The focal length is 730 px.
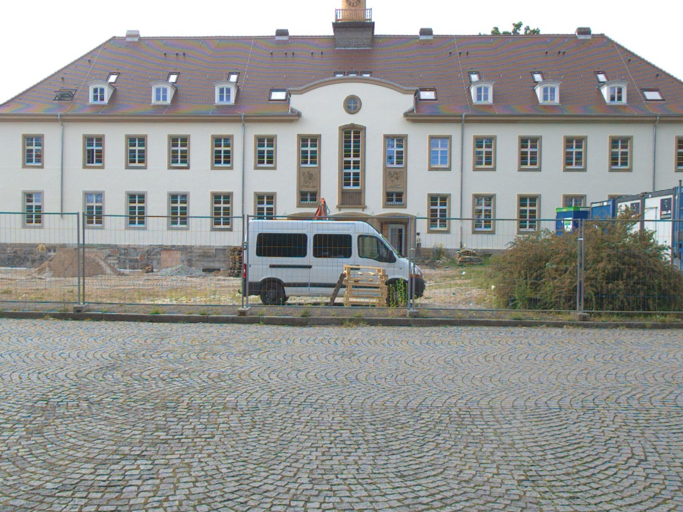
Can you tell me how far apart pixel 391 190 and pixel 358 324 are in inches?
1374

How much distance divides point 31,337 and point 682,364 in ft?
31.3

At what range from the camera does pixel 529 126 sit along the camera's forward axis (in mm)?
49021

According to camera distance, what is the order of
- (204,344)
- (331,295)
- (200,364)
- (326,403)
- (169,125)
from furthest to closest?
(169,125) > (331,295) > (204,344) > (200,364) > (326,403)

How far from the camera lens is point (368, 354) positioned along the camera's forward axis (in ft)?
33.1

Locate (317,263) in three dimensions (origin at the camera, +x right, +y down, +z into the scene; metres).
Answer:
(-0.71, 0.20, 20.87)

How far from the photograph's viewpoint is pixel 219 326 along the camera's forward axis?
13807 mm

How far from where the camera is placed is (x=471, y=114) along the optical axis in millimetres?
48456

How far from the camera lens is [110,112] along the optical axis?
49324mm

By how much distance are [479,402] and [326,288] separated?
1376 centimetres

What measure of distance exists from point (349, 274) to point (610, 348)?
1064 cm

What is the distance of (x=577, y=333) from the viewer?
13.4 metres

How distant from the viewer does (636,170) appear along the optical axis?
48976 millimetres

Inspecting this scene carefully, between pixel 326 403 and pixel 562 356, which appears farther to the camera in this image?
pixel 562 356

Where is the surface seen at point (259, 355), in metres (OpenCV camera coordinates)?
(-1.09, 1.26, 9.69)

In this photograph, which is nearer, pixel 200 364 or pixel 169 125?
pixel 200 364

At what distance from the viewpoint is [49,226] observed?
49.7m

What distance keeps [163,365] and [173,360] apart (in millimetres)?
395

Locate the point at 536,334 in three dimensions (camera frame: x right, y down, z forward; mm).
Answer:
(3470, 1326, 13132)

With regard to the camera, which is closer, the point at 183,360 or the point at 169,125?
the point at 183,360

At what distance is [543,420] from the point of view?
254 inches

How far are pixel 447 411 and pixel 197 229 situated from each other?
145ft

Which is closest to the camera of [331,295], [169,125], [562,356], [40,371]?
[40,371]
